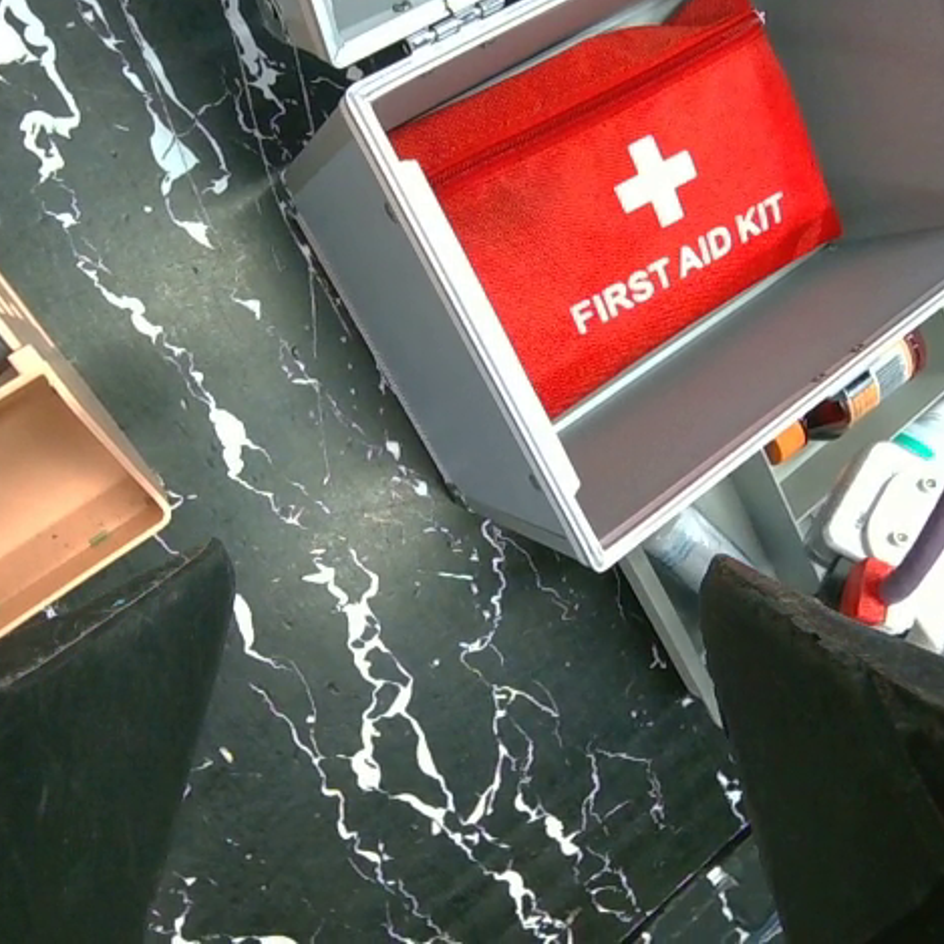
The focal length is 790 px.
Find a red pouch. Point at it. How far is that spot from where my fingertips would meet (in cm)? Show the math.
Where the fingertips would meet: pixel (460, 566), depth: about 14.9 cm
Red pouch: pixel (626, 184), depth: about 32.8 cm
Forward = object depth - fingertip depth = 32.8 - 14.9 = 17.9 cm
Right of the fingertips: about 6.7 cm
Down from the fingertips: about -13.6 cm
Total distance = sqrt(forward^2 + right^2 + down^2) = sqrt(17.9^2 + 6.7^2 + (-13.6)^2) = 23.5 cm
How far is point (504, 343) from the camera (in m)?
0.24
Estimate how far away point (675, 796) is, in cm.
43.2
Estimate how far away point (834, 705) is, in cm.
9.3
